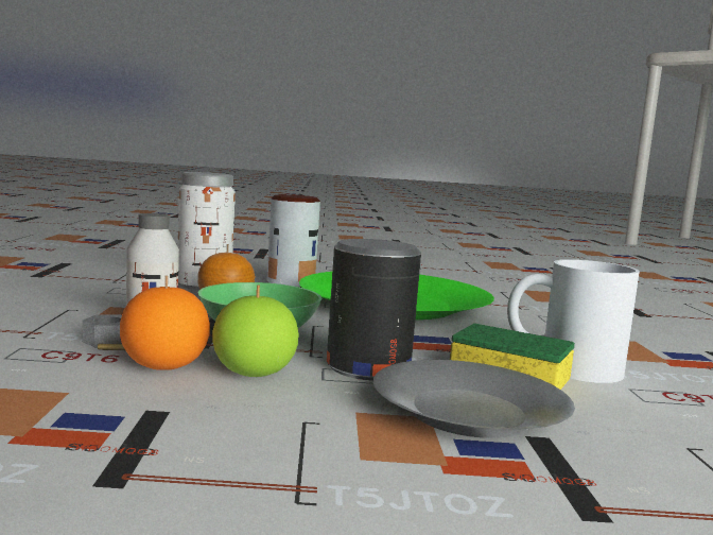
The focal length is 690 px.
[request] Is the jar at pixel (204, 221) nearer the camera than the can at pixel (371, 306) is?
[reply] nope
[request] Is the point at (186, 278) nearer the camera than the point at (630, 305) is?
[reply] nope
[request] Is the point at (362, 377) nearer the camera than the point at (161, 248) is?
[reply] yep
